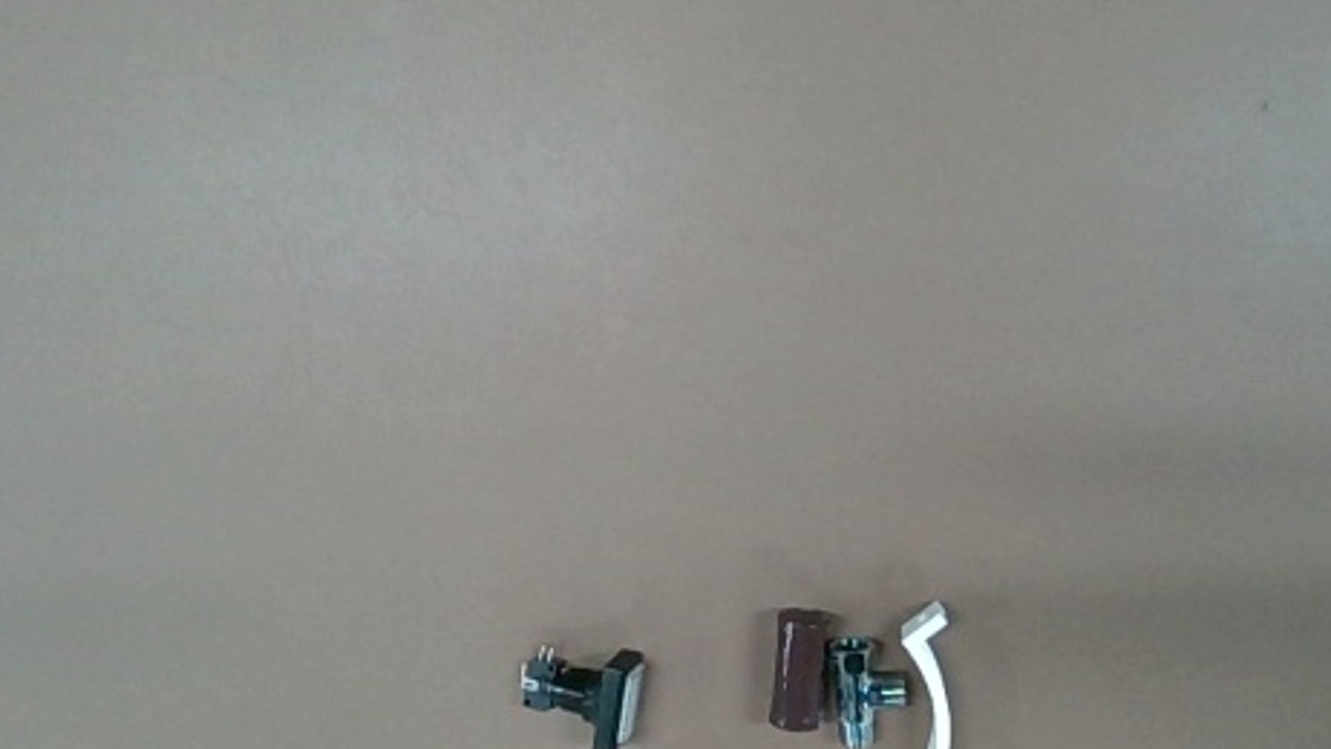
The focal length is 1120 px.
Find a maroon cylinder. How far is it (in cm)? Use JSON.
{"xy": [802, 626], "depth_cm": 59.2}
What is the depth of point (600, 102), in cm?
58.1
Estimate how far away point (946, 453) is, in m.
0.596
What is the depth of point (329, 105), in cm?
58.9
